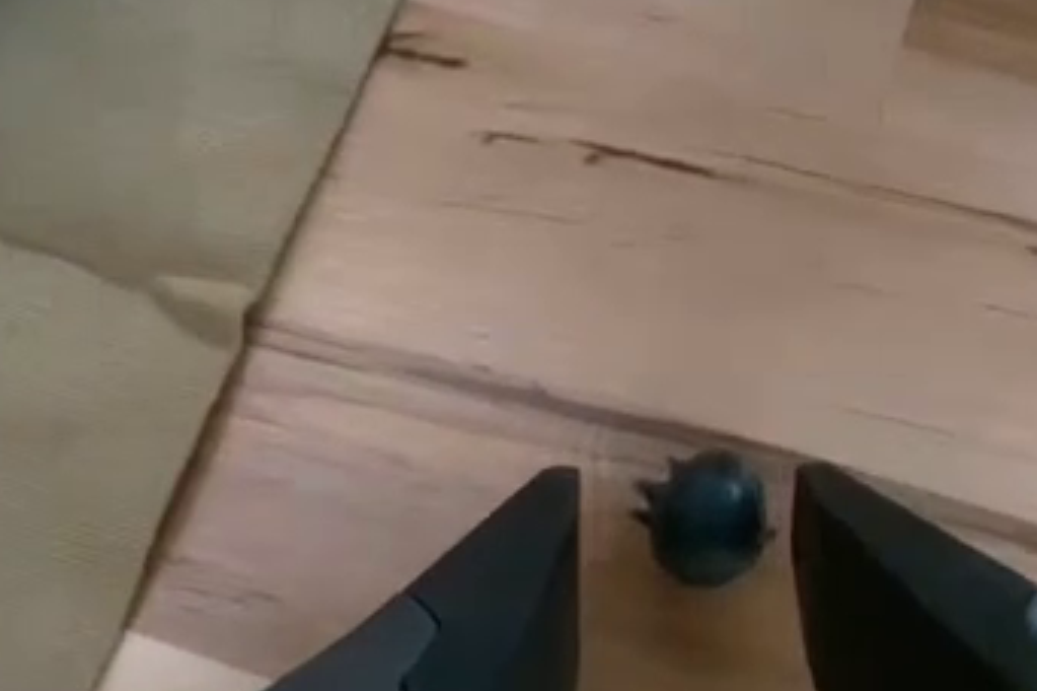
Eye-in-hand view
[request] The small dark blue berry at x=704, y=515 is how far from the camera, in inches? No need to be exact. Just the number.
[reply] 4
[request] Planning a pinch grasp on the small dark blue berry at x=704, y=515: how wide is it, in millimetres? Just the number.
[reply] 14
